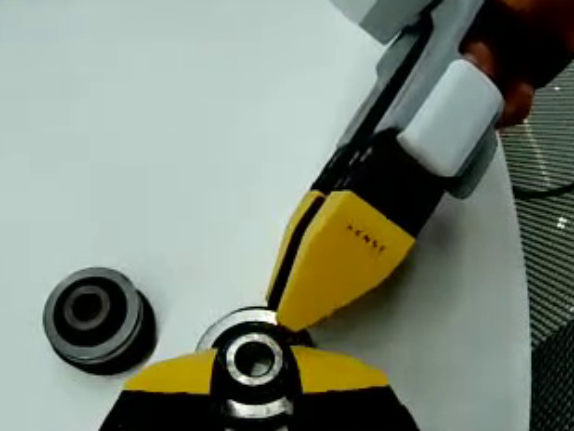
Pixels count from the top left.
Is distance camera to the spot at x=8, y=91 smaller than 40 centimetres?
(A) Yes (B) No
A

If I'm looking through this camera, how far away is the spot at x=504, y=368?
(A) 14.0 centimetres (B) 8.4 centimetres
A

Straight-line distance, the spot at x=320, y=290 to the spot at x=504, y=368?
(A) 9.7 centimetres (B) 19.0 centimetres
A

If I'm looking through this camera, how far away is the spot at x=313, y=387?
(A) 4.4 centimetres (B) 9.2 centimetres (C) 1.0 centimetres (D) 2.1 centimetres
B

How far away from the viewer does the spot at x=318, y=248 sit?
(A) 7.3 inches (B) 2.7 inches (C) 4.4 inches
C

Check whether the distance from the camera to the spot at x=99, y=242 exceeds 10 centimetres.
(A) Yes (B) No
A

